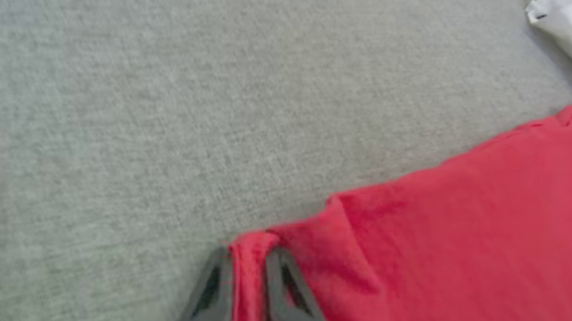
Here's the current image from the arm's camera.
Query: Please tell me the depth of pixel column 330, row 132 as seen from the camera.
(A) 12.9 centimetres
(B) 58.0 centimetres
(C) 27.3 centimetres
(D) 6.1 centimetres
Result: A
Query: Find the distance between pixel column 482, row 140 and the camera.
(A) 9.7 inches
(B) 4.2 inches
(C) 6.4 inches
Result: C
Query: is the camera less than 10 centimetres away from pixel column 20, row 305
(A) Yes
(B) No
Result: A
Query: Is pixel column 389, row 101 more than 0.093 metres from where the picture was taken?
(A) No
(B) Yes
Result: B
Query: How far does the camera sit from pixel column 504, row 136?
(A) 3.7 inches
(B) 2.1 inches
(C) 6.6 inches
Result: C
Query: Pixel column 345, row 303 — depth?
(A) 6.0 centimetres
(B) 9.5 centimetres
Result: B
